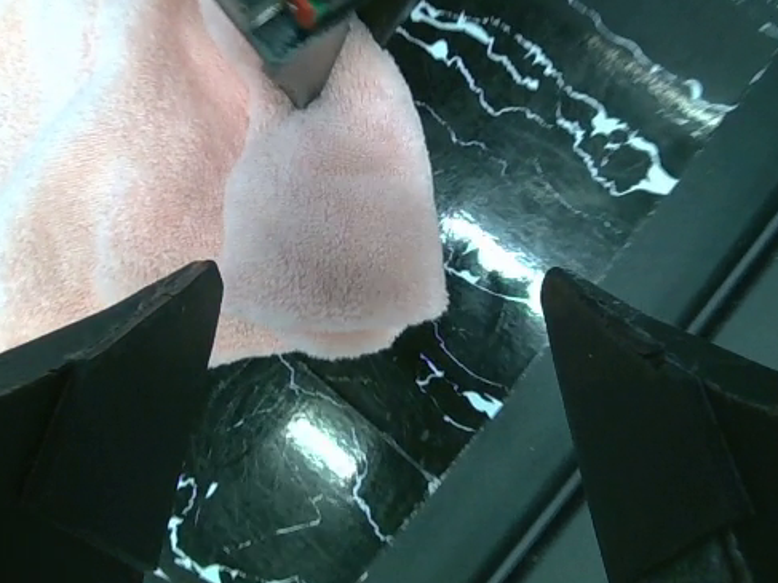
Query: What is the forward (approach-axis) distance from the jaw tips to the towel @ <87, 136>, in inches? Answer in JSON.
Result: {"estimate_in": 3.5}
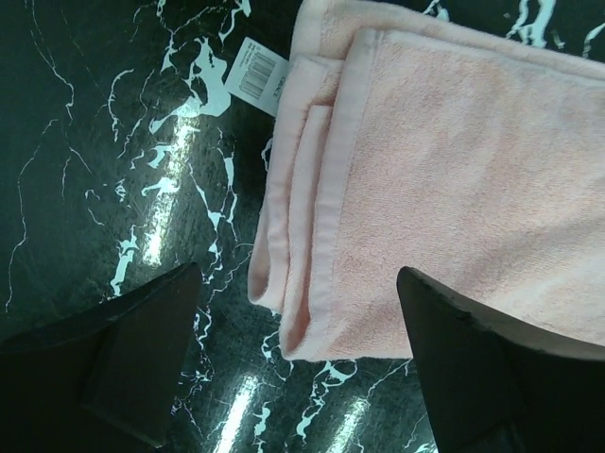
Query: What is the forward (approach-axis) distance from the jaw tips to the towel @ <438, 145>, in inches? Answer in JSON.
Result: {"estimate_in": 3.3}
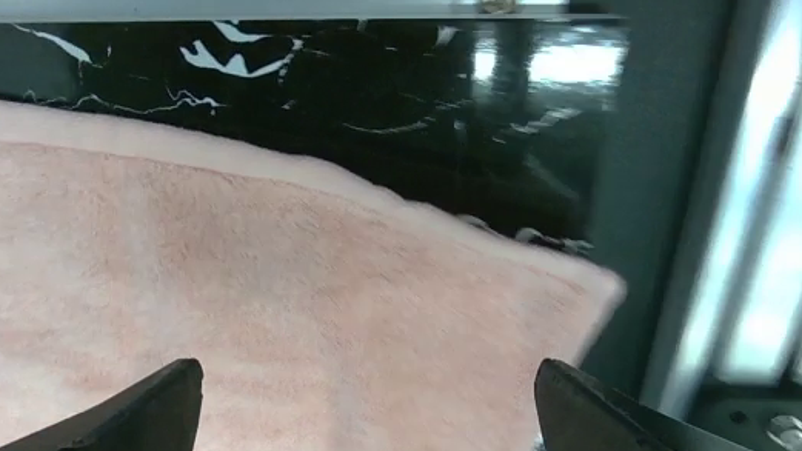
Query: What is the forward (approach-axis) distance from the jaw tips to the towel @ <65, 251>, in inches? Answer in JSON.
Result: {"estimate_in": 3.3}
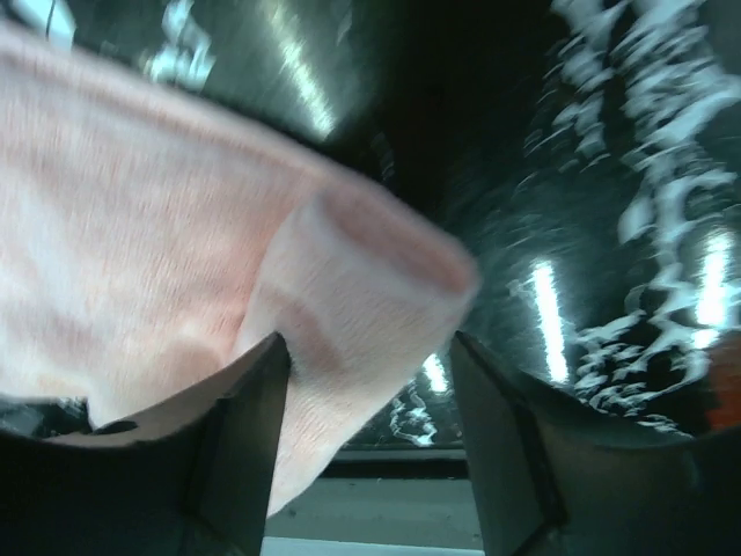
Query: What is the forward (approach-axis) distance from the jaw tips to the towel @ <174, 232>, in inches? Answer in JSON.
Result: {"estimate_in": 1.5}
